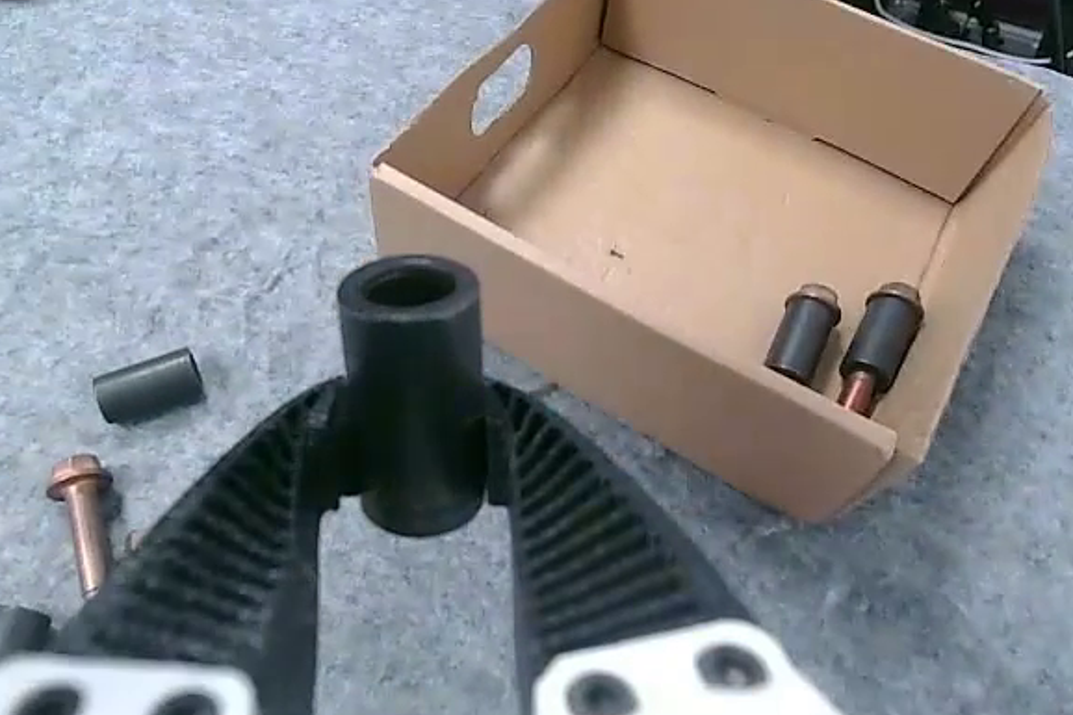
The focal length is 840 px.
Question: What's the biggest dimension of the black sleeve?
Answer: Roughly 4.4 cm at its longest.

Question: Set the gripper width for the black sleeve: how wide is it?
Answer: I'd estimate 2.0 cm.

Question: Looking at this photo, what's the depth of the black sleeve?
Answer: The black sleeve sits about 11.7 cm away.

